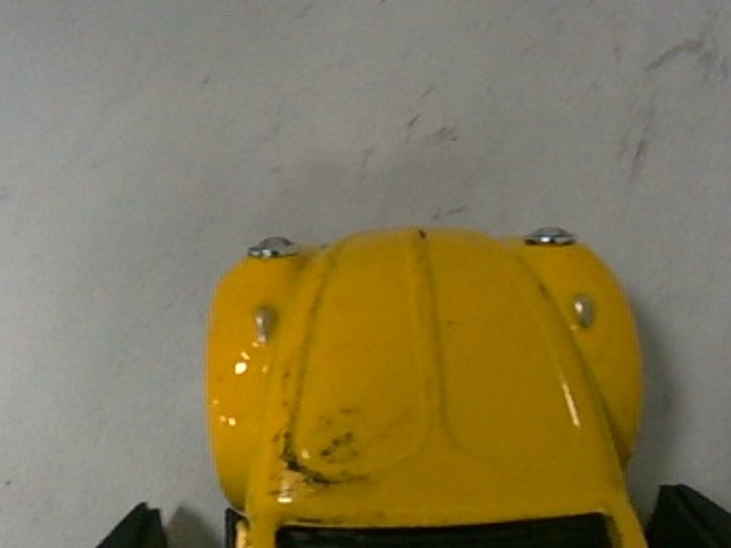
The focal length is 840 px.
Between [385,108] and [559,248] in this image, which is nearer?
[559,248]

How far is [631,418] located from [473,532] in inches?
0.98

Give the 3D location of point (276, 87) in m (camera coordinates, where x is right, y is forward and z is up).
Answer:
(-0.013, 0.126, 0.028)

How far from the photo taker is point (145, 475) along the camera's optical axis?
104 mm

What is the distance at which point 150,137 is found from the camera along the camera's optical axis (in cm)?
12.1

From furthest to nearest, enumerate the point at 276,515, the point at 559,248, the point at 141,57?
the point at 141,57, the point at 559,248, the point at 276,515

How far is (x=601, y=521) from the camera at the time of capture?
3.27 inches

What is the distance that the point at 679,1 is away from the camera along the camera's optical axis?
0.138 metres

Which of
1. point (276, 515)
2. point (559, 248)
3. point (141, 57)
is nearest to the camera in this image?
point (276, 515)

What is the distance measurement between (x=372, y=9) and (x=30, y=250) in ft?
0.206

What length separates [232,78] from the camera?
0.126 meters

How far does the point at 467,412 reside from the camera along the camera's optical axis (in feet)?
0.279

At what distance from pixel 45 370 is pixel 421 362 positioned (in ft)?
0.175

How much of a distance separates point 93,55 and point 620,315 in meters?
0.084

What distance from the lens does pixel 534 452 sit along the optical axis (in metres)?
0.084

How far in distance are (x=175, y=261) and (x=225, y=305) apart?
0.025 metres

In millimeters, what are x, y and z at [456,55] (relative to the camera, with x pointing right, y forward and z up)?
(14, 131, 33)

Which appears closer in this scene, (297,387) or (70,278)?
(297,387)

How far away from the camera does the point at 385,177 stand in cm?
12.2

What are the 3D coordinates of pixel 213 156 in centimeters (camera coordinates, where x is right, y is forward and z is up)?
(-2.2, 12.1, 1.7)

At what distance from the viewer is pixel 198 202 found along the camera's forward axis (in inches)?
4.66

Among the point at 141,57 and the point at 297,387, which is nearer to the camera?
the point at 297,387
